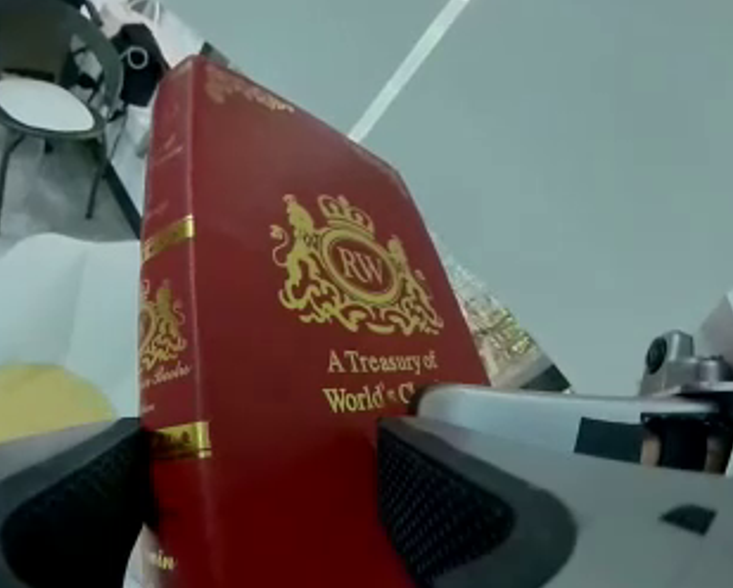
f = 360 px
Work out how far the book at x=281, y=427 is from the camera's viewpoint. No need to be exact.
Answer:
9 cm.
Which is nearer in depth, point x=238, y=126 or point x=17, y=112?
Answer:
Point x=238, y=126.
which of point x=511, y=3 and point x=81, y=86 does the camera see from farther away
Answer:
Point x=81, y=86.
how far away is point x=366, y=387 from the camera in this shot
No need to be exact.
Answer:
11 cm.
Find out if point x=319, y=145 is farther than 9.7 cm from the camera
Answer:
Yes.
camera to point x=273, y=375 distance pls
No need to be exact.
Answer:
9 cm.
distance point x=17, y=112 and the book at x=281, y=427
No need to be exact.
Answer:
117 cm.
